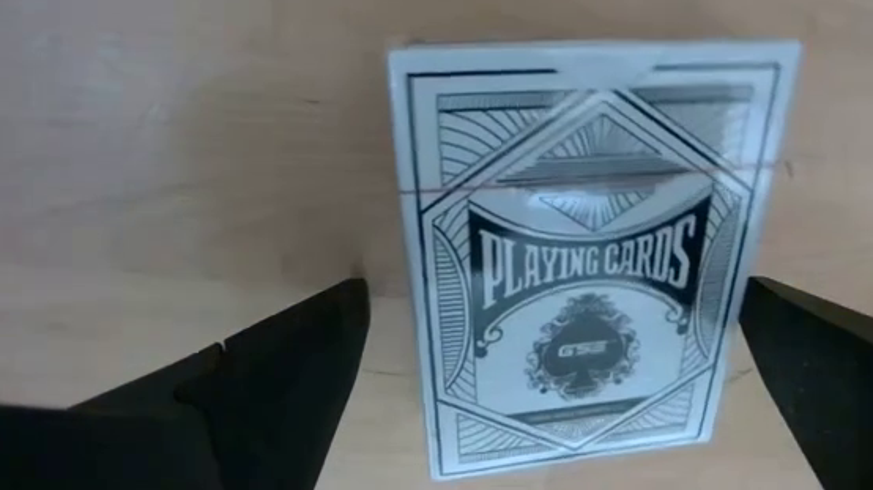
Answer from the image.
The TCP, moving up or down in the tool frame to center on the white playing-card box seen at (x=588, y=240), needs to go 0.7 inches up.
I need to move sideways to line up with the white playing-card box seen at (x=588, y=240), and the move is 0.2 inches right.
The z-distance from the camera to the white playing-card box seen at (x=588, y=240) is 3.7 inches.
